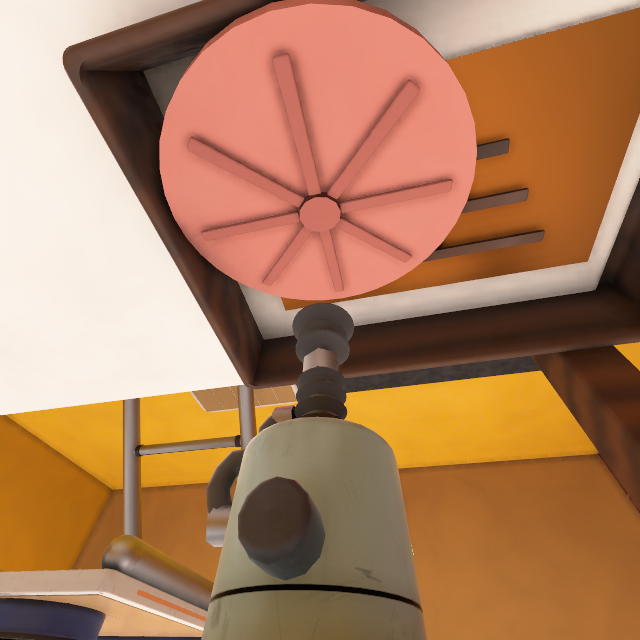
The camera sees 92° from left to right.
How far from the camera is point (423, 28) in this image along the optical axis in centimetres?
19.9

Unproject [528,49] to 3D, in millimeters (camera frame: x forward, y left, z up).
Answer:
(201, -136, 176)

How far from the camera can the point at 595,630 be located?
1.420m

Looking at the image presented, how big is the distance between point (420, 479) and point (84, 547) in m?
2.443

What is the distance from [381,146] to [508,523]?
2.317 metres

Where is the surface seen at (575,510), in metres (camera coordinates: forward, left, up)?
(1.773, -1.469, -1.095)

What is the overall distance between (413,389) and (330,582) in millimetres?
1686

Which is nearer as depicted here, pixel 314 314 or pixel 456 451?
pixel 314 314

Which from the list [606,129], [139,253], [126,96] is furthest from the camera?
[139,253]

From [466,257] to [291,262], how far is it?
6.59 inches

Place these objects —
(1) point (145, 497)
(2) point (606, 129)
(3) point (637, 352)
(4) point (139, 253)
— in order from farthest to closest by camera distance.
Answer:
(1) point (145, 497) → (3) point (637, 352) → (4) point (139, 253) → (2) point (606, 129)

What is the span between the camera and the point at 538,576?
1598 millimetres

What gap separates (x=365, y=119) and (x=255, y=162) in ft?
0.228

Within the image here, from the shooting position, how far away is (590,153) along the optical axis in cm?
23.7

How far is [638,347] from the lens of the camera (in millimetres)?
1397

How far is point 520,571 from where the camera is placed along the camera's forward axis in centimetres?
162.7

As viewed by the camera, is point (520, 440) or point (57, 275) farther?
point (520, 440)

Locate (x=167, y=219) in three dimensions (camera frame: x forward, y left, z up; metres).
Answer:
(0.219, 0.108, 0.071)

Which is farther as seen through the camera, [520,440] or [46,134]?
[520,440]

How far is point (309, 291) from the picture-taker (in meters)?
0.296

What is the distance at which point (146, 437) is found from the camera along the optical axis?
200.6cm

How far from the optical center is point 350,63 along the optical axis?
0.152 metres

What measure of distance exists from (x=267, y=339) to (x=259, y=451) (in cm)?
30.9
